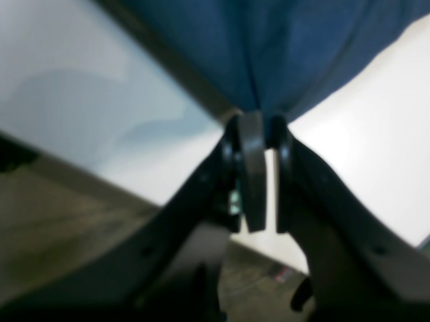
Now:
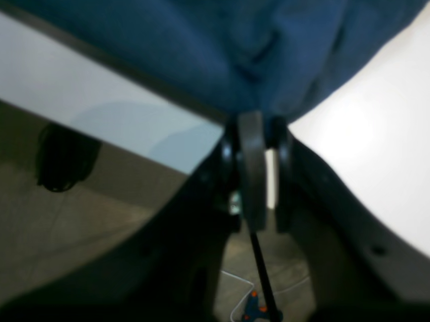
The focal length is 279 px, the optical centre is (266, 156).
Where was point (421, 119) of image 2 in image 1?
[351, 169]
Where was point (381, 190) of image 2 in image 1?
hidden
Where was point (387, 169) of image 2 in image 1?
hidden
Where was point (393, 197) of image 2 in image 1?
hidden
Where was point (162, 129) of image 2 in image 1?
[118, 153]
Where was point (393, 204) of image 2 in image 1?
hidden
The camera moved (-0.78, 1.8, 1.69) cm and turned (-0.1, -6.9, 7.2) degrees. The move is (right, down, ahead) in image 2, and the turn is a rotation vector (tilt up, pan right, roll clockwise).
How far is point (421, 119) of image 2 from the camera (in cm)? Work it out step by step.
Match in image 1: (351, 169)
Lens distortion: small
With the camera's turn undone = (351, 169) rotated by (0.1, 6.9, -7.2) degrees = (390, 156)
Shift in y = 156 - 119 = 37 px
Pixels from centre = 156 - 156 = 0 px
Depth = (focal length * move down - pixels from centre * move ahead) / shift = (279 * 1.8 - 0 * 1.69) / 37 = (502.2 - 0) / 37 = 502.2 / 37 = 13.6 cm
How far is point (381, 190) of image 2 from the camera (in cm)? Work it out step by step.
Match in image 1: hidden, so can't triangulate
Estimated depth ~ 14.9 cm
